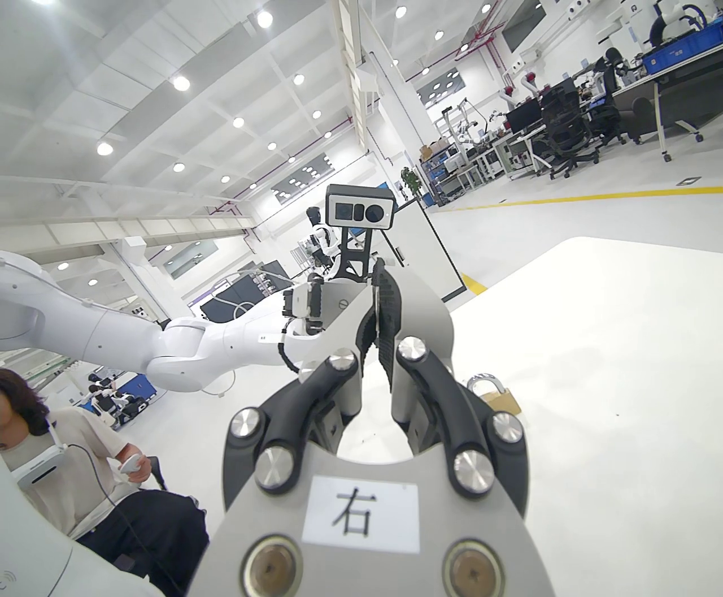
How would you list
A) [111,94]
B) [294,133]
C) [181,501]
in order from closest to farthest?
1. [181,501]
2. [111,94]
3. [294,133]

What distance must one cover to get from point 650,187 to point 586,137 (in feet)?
7.102

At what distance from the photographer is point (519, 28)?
5.399 m

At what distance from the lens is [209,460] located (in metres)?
2.220

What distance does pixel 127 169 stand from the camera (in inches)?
150.17

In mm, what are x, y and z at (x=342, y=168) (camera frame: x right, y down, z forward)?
(-601, -2729, 6395)

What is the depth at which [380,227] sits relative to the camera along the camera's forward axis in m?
0.263

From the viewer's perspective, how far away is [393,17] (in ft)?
13.423

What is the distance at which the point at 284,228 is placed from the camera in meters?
6.157

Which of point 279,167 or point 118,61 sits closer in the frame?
point 118,61

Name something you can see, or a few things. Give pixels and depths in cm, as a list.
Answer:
- brass padlock [500,401]: 29.0 cm

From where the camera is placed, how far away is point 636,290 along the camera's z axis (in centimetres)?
33.2

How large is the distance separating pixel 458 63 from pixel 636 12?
13.526 feet

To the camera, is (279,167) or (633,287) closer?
(633,287)

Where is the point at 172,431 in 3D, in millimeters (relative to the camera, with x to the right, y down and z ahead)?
(-2457, 1868, 3172)

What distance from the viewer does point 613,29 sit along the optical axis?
115.30 inches

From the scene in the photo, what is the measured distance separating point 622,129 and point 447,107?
3.689 meters

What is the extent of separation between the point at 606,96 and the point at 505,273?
327.8 cm
